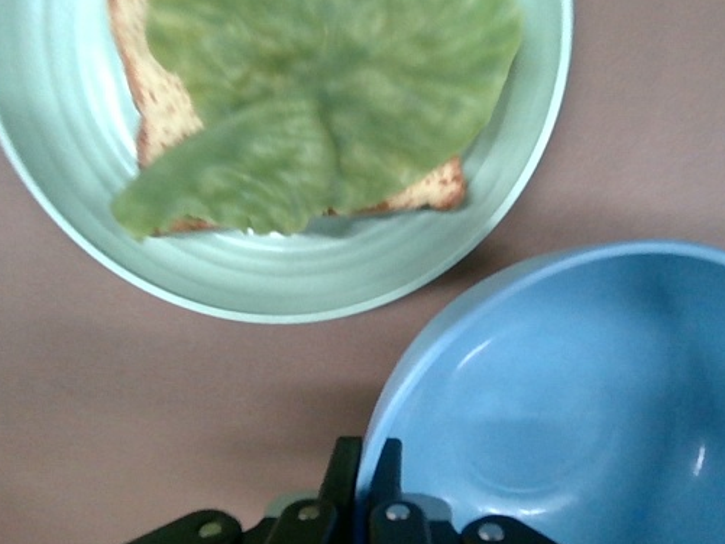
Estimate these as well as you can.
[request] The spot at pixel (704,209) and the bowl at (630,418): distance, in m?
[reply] 0.095 meters
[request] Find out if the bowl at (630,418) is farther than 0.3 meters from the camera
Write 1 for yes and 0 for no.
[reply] 0
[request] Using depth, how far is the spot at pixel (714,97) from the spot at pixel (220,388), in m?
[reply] 0.230 meters
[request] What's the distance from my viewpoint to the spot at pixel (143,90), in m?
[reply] 0.197 meters
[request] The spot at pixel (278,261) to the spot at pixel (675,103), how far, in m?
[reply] 0.166 meters
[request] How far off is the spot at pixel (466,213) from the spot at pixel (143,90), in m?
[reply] 0.120 meters
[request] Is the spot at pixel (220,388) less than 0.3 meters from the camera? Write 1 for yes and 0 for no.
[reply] 1
